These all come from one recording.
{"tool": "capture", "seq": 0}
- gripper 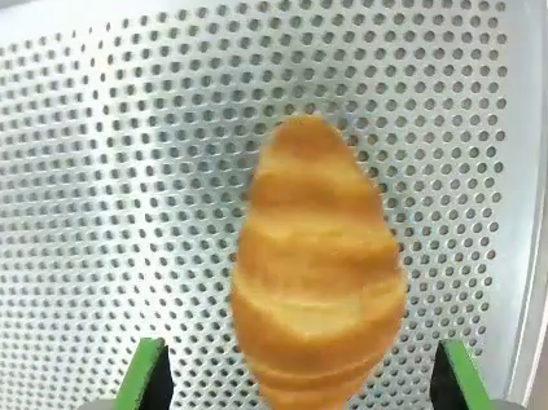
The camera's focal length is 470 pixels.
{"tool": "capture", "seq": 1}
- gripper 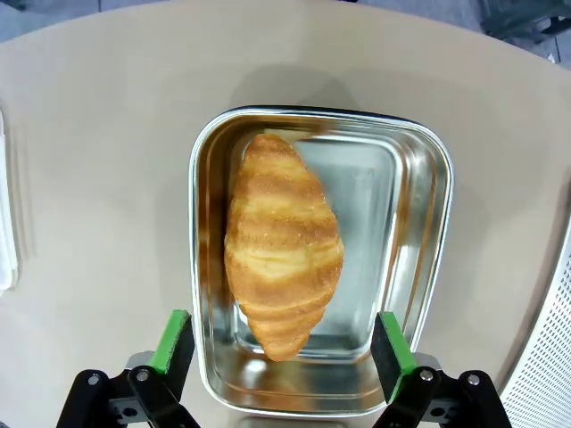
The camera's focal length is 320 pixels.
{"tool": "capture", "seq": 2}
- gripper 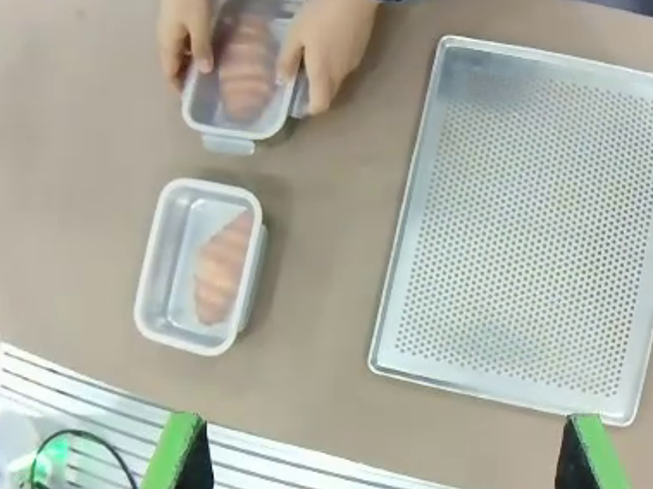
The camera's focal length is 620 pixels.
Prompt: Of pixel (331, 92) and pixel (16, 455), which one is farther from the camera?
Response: pixel (16, 455)

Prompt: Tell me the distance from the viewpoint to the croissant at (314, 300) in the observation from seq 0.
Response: 157 mm

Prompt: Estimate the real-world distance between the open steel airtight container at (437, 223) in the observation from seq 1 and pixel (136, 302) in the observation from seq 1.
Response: 223 mm

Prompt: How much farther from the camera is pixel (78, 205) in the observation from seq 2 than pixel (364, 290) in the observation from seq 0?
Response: 660 mm

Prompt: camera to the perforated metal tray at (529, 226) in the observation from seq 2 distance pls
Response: 674 mm

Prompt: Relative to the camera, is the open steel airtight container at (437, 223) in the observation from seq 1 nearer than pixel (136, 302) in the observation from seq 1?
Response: yep

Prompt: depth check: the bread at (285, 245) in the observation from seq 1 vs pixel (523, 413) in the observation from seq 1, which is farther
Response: pixel (523, 413) in the observation from seq 1

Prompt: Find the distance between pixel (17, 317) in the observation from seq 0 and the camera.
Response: 224 mm

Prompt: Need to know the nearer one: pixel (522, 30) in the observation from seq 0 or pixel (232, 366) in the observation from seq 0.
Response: pixel (522, 30) in the observation from seq 0

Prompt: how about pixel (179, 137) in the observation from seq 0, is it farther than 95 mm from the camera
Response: yep

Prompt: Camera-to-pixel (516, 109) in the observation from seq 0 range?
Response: 180 mm

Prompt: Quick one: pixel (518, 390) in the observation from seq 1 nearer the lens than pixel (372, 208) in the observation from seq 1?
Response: nope

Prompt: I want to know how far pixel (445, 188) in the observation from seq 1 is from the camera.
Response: 141 mm

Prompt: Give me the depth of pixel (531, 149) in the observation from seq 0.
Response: 185 mm

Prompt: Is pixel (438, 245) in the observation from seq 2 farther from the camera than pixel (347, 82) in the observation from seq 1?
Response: yep

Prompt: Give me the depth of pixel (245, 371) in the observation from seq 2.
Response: 737 mm

